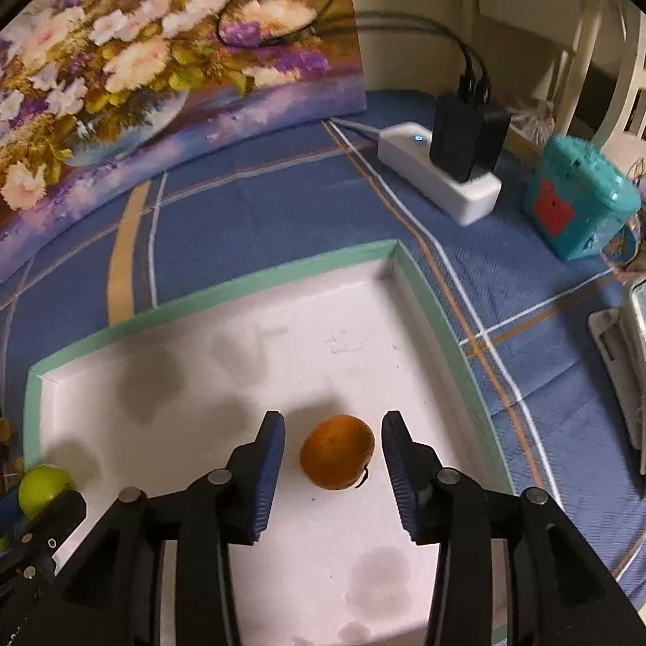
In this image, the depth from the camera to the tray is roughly 17.2 cm.
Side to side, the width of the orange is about 2.9 cm.
